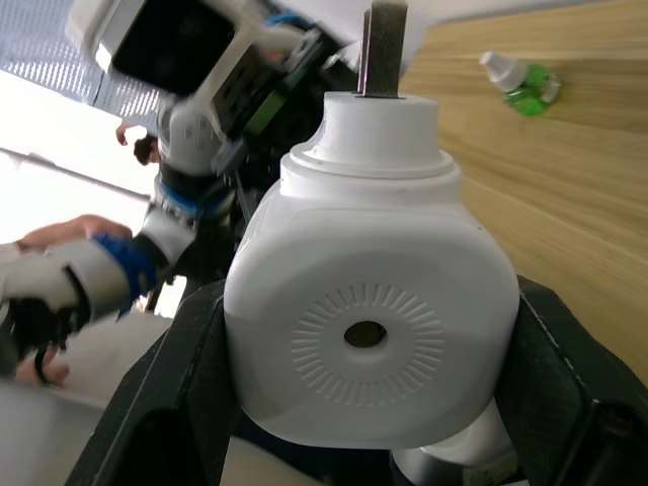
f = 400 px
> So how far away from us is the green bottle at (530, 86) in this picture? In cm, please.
37.3 cm
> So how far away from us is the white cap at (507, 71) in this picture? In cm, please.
36.2 cm
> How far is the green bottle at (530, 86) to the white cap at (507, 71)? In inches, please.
1.2 in
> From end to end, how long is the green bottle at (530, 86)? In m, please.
0.069 m
